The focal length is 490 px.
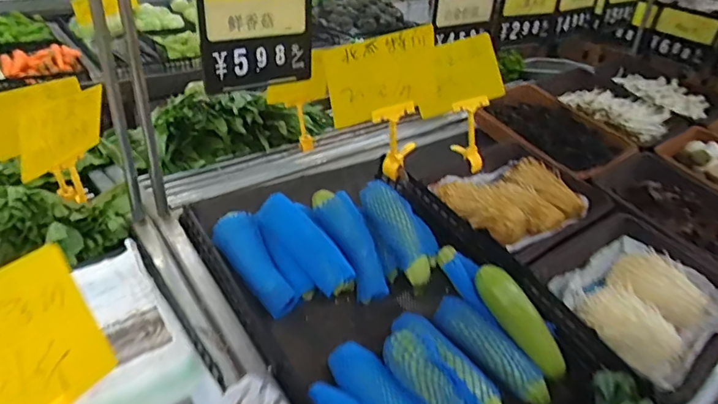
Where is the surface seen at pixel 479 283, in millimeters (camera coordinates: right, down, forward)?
(199, 135, 808)

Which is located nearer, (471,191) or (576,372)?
(576,372)

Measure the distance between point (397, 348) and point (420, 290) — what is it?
0.20 meters

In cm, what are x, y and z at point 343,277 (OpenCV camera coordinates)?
(-2.6, 12.5, 80.6)

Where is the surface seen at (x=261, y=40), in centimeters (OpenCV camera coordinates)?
(-18.3, -30.2, 91.4)

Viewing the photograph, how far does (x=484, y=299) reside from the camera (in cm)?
80.2

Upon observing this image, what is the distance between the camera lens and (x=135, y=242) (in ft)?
2.72

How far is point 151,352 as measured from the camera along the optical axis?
28.80 inches

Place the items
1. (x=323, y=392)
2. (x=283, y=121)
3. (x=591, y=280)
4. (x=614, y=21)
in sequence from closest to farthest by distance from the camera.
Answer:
(x=323, y=392), (x=591, y=280), (x=283, y=121), (x=614, y=21)

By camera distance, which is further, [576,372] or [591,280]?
[591,280]

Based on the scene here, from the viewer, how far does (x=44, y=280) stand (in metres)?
0.44

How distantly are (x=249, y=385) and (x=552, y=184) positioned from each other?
866 millimetres

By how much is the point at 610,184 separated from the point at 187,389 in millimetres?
1064

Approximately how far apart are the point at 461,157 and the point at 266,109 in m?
0.67

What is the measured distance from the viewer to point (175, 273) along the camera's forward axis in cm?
85.1

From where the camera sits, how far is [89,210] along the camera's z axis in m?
0.94

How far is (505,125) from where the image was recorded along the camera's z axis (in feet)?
4.45

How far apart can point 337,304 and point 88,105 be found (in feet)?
2.22

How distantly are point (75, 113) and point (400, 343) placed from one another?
0.81 metres

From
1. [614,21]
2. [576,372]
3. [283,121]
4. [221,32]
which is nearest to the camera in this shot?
[576,372]

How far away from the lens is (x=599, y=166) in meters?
1.31

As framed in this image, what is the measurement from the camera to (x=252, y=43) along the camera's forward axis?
0.91 metres

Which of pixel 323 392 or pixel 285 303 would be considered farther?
pixel 285 303
